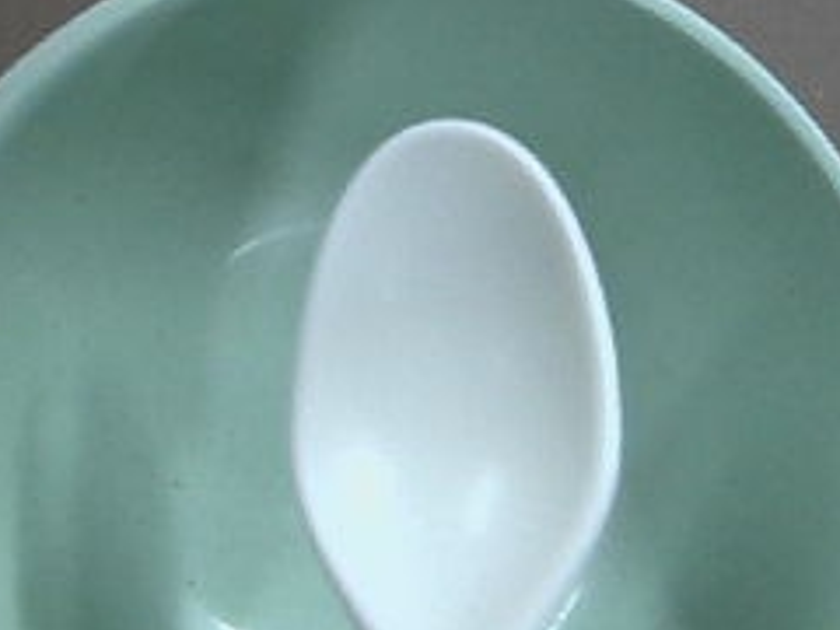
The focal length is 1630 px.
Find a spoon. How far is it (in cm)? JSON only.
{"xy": [453, 372], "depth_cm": 17.8}
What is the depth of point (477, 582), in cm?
16.5
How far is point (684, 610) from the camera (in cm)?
23.1
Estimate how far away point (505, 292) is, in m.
0.18
